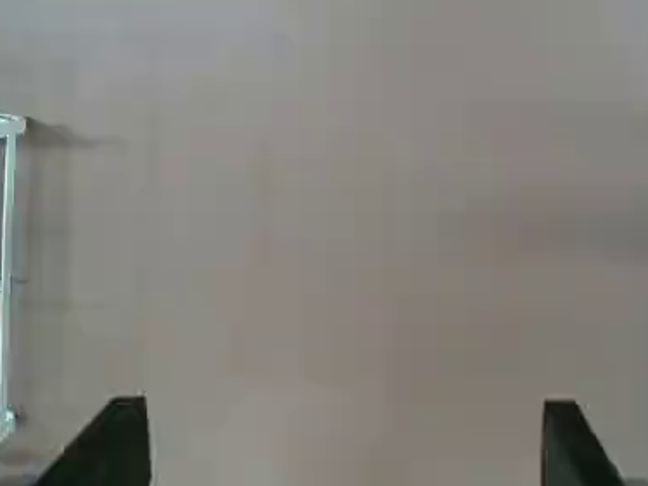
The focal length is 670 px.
**Question:** What's the depth to the surface at x=616, y=63? In meters, please. Return JSON.
**Answer:** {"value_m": 0.547}

**Question:** From this vantage point, how far off is the surface at x=489, y=106? In meters, please. Return JSON.
**Answer:** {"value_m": 0.569}

**Question:** What's the depth to the surface at x=147, y=115? In meters, please. Return JSON.
**Answer:** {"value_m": 0.606}

**Question:** I want to know how far the surface at x=38, y=327 is from the camera. In meters, please. Return JSON.
**Answer:** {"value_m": 0.678}

**Question:** depth from camera for the surface at x=298, y=92
In meters, please. Return JSON.
**Answer:** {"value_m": 0.585}

**Question:** I'd like the distance from the camera to the surface at x=360, y=59. In meters, please. Return JSON.
**Answer:** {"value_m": 0.571}

**Question:** How far is the surface at x=379, y=35 from me, looking through this camera? In meters, please. Return JSON.
**Answer:** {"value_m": 0.564}

